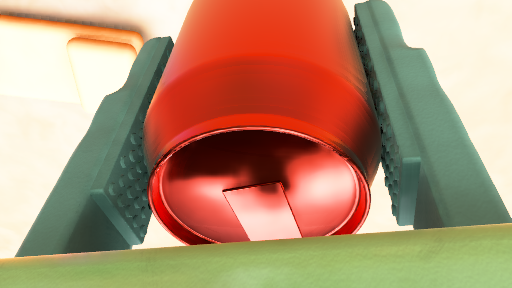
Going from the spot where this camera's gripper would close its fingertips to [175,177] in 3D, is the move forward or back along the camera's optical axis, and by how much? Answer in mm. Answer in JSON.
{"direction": "back", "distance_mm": 53}

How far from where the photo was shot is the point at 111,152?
0.09 m

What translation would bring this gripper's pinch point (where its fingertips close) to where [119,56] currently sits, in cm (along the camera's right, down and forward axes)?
(-11.0, -3.0, 16.1)

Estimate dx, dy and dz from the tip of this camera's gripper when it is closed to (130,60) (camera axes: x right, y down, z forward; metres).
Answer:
(-0.103, -0.027, 0.164)

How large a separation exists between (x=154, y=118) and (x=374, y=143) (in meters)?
0.05

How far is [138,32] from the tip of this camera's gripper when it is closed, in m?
0.21

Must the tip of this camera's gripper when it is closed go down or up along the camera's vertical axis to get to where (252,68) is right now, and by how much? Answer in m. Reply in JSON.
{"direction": "down", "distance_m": 0.023}

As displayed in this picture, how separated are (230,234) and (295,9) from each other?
0.199 ft

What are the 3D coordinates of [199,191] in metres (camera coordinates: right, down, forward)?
(-0.013, 0.011, 0.091)

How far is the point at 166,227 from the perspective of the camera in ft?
0.32

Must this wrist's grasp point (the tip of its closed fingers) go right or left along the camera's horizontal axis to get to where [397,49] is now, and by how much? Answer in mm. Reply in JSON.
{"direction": "right", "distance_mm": 32}

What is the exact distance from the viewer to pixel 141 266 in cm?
5.2

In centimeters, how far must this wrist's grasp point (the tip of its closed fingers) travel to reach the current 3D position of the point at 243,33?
5.6

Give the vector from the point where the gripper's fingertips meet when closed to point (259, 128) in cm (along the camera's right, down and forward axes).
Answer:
(-0.3, 3.6, -6.9)

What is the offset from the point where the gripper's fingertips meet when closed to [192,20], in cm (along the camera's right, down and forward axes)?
(-2.1, 0.4, -3.2)

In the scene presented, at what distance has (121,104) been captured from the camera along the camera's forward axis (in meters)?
0.10

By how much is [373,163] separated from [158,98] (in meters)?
0.05

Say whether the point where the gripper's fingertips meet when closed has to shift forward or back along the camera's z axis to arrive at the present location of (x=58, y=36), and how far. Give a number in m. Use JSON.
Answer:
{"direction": "forward", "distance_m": 0.168}

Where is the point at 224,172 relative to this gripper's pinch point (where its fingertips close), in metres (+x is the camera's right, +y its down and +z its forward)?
(-0.010, 0.045, -0.055)

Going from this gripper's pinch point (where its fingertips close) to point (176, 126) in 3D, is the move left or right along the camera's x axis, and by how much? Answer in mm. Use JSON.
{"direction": "left", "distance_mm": 20}
